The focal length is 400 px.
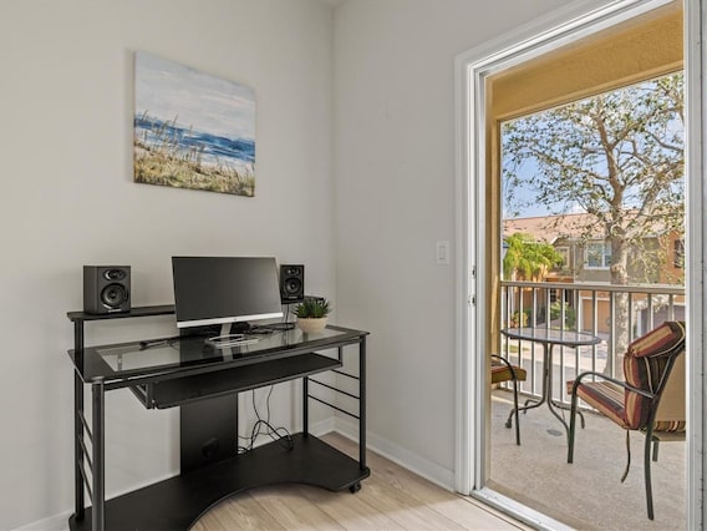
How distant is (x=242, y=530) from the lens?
1.67m

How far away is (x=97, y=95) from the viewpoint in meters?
1.76

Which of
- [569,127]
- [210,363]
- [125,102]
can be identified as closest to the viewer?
[210,363]

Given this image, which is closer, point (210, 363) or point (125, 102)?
point (210, 363)

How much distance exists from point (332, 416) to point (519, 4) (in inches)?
96.6

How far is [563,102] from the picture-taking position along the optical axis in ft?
7.31

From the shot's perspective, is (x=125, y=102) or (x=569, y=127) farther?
(x=569, y=127)

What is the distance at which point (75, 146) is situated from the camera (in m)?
1.70

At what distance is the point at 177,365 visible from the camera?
1455mm

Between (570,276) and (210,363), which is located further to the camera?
(570,276)

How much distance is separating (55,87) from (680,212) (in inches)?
109

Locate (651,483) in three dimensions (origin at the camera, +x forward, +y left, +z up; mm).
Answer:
(1886, -1353, -989)

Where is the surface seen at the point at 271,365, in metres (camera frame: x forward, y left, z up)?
(1.84, 0.38, -0.46)

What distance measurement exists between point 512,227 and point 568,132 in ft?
1.87

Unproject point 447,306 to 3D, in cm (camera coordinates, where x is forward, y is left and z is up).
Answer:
(204, -47, -20)

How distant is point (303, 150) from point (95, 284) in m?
1.43

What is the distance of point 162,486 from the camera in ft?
6.08

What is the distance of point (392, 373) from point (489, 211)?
1.04 m

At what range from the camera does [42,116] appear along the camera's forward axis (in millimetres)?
1623

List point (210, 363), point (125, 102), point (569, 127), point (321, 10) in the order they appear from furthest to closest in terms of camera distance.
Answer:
point (321, 10) → point (569, 127) → point (125, 102) → point (210, 363)

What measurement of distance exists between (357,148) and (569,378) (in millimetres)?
1873

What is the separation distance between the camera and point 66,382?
168cm

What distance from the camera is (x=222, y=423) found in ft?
6.90
